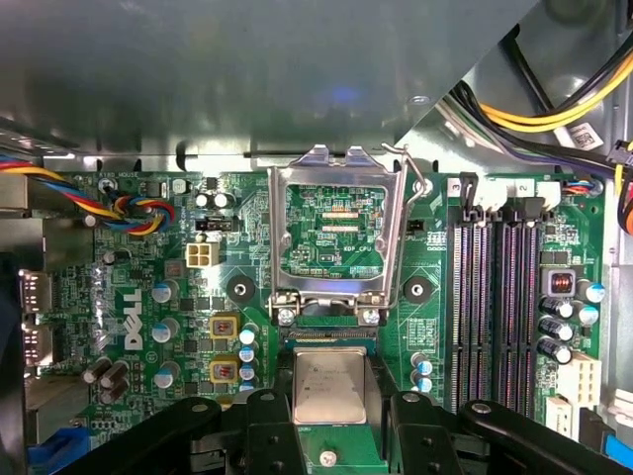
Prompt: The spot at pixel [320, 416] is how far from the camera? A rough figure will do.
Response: roughly 0.16m

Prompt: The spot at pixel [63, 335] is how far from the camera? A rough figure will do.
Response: roughly 0.17m

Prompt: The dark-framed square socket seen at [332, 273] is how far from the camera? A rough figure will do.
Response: roughly 0.17m

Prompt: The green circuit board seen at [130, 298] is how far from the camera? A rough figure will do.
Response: roughly 0.17m

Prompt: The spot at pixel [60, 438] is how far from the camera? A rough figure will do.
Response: roughly 0.16m

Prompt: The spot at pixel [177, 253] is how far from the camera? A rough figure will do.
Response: roughly 0.17m

